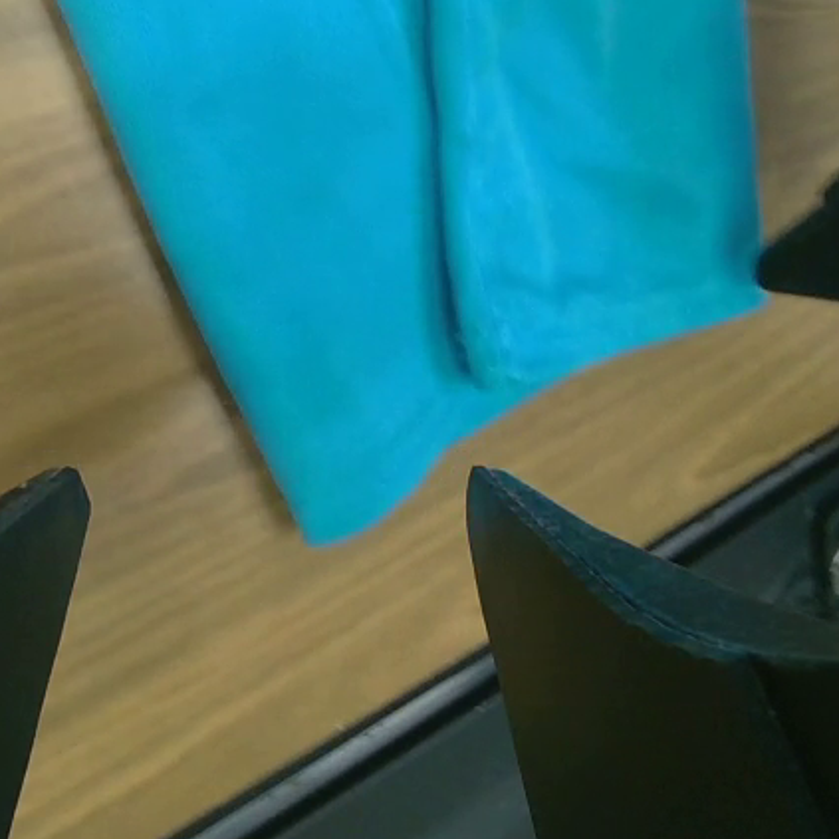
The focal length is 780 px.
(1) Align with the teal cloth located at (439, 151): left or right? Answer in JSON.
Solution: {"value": "right"}
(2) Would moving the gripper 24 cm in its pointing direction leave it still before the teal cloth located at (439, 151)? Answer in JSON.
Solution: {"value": false}
